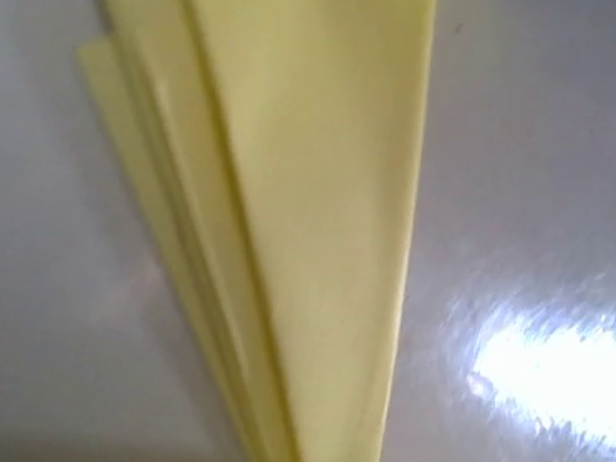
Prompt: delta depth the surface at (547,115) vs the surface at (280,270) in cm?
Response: around 3.3 centimetres

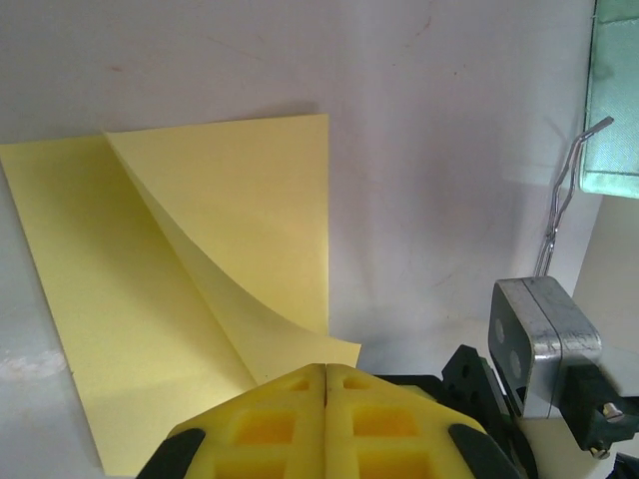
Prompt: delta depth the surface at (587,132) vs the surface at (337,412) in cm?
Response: around 31.6 centimetres

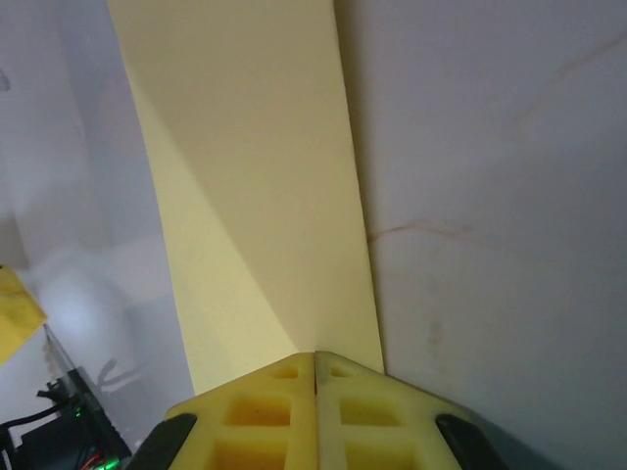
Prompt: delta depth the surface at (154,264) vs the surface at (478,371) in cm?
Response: around 10.3 centimetres

